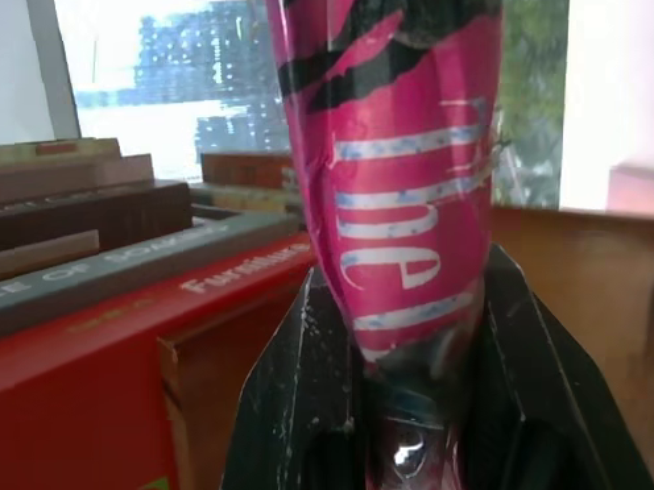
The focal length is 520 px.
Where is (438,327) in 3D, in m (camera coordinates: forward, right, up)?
(0.062, 0.013, -0.010)

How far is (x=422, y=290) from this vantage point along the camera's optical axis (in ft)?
0.198

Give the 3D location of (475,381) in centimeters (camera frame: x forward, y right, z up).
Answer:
(6.5, 1.9, -1.7)

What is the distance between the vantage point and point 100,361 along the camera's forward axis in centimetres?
15.5

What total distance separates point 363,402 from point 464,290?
18mm

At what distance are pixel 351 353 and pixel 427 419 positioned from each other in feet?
0.046

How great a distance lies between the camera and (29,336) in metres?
0.168

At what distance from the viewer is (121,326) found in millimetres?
171

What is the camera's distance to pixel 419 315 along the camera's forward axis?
0.202 feet

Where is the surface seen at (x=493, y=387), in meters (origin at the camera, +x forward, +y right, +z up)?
(0.061, 0.020, -0.017)

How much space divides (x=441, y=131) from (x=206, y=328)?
0.137 meters

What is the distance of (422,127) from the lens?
0.056 meters

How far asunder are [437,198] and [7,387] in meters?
0.130

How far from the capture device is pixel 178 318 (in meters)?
0.175

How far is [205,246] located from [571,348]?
0.187 meters

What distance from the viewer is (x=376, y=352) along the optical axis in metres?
0.064

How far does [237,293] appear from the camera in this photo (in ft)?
0.638
